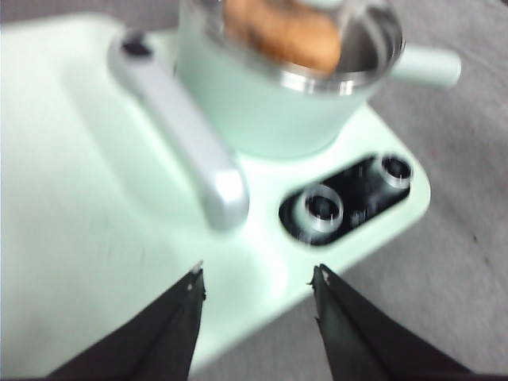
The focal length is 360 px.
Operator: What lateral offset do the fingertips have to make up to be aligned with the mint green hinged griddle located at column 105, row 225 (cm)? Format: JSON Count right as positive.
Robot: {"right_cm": -8.3}
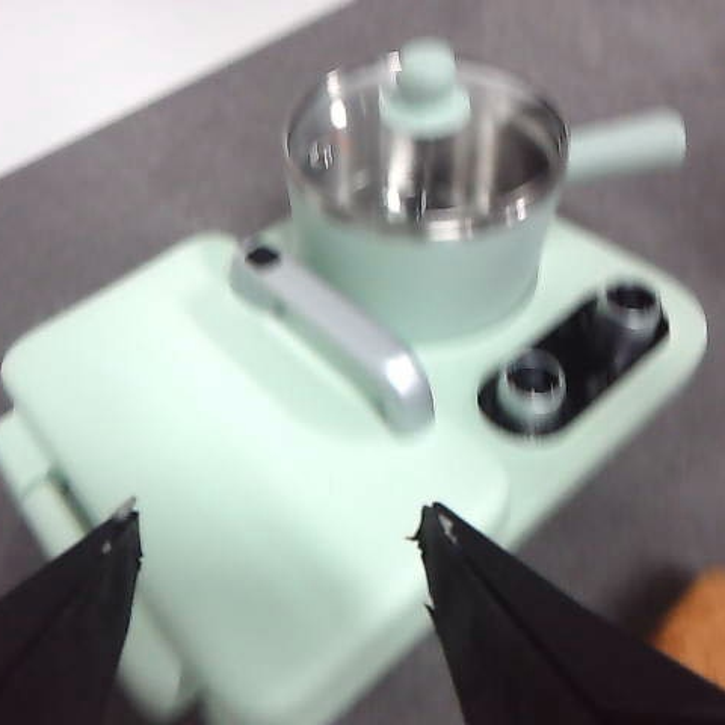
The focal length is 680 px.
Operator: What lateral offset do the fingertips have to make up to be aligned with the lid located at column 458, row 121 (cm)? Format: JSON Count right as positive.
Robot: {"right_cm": 9.3}
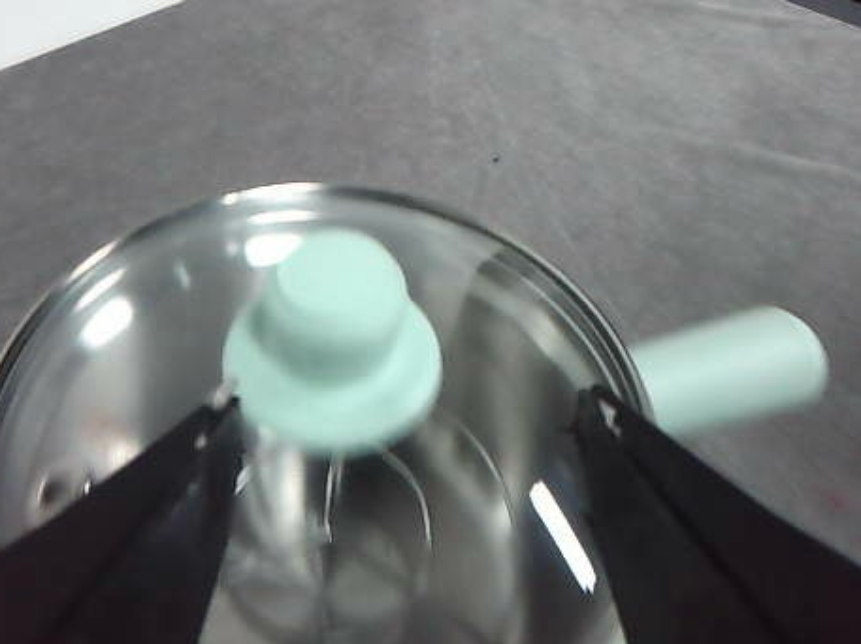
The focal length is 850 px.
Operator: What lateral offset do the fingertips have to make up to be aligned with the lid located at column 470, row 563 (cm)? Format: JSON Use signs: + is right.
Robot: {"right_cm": 1.3}
